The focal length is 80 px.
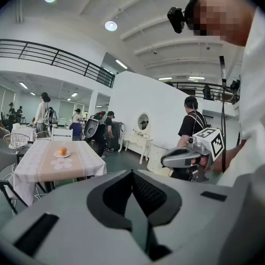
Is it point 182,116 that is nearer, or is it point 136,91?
point 182,116

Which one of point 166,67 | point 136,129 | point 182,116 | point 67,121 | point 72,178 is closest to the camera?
point 72,178

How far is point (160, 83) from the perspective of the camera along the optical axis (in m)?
2.38

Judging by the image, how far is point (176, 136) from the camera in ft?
6.92

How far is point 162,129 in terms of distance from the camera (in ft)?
7.75

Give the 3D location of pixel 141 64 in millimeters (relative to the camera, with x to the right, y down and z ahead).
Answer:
(695, -5551, 5134)

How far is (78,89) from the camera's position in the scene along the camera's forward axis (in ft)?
11.73

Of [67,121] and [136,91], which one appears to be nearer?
[136,91]

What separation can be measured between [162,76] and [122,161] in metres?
7.54

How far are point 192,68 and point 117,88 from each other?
576.7 centimetres

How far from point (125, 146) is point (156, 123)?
160.2cm

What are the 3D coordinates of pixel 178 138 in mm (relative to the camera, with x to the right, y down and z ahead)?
(1330, 160, 2076)

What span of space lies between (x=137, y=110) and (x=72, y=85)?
3.43 metres

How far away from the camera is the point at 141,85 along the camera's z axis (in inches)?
111.75

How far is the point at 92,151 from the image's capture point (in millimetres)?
841

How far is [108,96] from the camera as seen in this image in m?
3.94

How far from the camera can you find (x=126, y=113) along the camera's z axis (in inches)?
126.81

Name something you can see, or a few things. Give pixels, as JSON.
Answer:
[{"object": "plate", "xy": [58, 155]}]
